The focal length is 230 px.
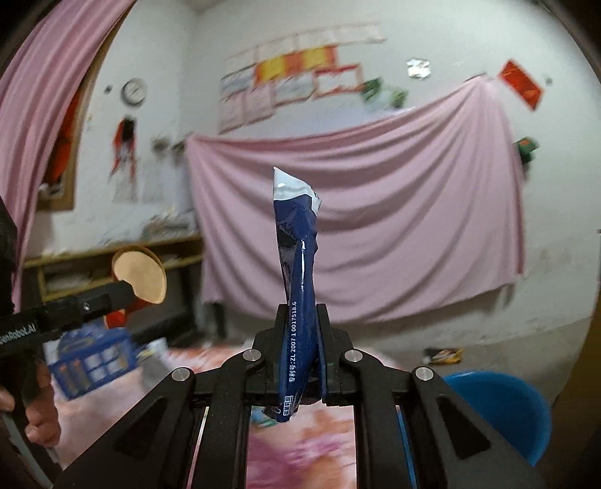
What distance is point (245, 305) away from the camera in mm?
1226

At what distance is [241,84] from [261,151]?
604mm

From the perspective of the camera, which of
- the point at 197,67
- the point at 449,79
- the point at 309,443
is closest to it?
the point at 309,443

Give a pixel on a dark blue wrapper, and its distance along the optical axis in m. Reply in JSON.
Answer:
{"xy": [296, 271], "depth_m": 0.108}

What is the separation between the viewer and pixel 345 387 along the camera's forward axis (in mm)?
65

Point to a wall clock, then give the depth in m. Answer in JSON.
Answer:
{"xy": [134, 91], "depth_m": 0.949}

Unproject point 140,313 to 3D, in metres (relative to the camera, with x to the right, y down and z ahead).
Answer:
(-0.969, 0.385, 1.145)

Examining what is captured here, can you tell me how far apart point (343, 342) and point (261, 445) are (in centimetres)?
20.3

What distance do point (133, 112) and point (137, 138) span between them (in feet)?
0.63

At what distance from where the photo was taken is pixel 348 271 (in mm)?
1079

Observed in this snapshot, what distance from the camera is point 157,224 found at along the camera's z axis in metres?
1.12

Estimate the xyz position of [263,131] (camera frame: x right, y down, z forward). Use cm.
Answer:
(-20.2, -69.1, 119.9)

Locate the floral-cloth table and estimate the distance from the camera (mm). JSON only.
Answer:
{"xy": [300, 444], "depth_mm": 183}

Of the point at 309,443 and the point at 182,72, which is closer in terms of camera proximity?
the point at 309,443

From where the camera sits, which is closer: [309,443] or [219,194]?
[309,443]

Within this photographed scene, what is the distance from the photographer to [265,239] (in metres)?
1.18

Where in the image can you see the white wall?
(180, 56)

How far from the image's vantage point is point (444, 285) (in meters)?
0.92

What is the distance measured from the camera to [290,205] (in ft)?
0.39

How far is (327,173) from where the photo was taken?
106.4 cm

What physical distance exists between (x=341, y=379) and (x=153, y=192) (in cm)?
159.6
